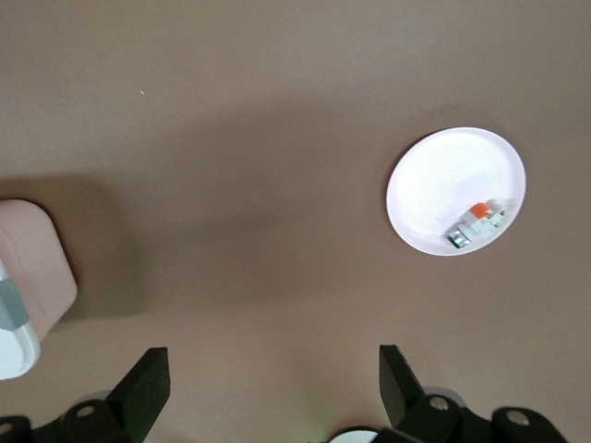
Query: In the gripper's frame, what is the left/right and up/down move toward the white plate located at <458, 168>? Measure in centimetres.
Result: 23.5 to the right and 9.6 up
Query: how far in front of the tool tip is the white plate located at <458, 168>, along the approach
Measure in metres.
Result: 0.336
